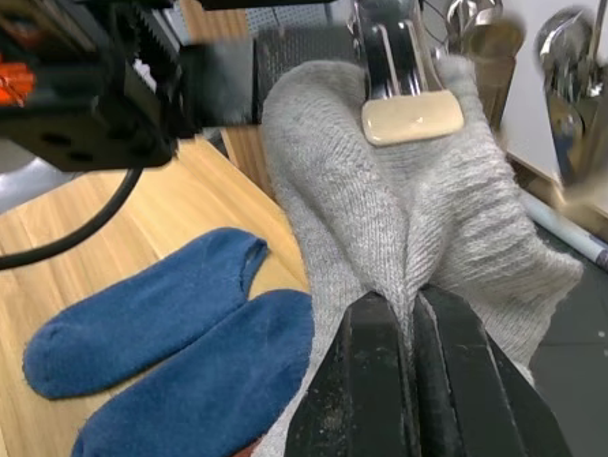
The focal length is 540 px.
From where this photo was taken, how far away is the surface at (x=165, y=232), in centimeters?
45.3 centimeters
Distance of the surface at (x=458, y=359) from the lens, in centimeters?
7.0 centimeters
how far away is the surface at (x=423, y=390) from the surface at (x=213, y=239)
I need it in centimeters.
35.9 centimeters
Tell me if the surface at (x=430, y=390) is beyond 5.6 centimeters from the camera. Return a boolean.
True
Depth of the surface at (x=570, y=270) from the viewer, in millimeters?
108 millimeters
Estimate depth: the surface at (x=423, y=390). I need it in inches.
2.9 inches
